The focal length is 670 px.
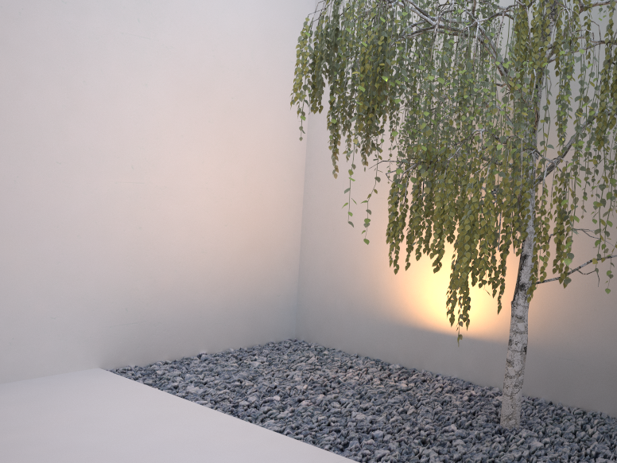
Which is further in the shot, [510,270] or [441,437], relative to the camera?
[510,270]

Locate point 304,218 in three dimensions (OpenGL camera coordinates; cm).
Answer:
(-2, 10, -543)

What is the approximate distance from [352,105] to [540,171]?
38.8 inches

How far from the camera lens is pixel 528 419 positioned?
349 cm

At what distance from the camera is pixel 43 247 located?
4287 millimetres

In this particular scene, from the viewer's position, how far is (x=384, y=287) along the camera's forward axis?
189 inches

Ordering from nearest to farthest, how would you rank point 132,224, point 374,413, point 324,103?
point 374,413, point 132,224, point 324,103

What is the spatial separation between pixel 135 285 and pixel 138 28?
1.57 meters

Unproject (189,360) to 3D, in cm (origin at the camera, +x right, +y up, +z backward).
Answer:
(-74, -86, -483)

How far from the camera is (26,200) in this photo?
4.21m

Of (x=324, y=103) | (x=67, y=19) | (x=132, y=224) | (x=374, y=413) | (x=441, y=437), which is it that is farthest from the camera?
(x=324, y=103)

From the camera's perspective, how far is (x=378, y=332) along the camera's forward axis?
4.84m

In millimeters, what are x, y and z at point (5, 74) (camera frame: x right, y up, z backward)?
(-1516, 807, -4100)

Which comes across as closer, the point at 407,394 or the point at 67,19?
the point at 407,394

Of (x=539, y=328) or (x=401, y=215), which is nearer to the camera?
(x=401, y=215)

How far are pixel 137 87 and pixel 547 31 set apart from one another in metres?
2.83

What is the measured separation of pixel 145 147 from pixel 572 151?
2.63 metres

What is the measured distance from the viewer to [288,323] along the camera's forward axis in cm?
546

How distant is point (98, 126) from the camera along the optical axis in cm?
442

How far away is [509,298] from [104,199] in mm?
2499

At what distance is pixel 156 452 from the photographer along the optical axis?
3114 mm

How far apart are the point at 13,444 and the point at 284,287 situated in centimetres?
241

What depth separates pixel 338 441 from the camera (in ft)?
10.6
